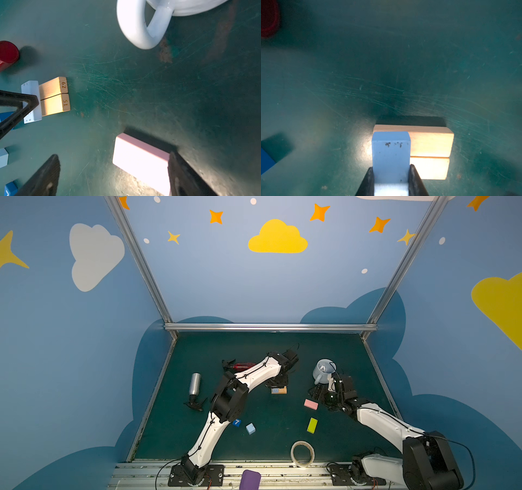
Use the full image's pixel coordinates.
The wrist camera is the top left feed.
pointing at the pink block @ (141, 163): required horizontal and vertical move
No need to be exact. Answer in a sentence. For a straight-on approach to the pink block @ (141, 163), shift the end effector 3 centimetres right and 4 centimetres down.
With 4 centimetres more along my pointing direction, would I still be short of the pink block @ (141, 163)? Write 1 for yes and 0 for no. 0
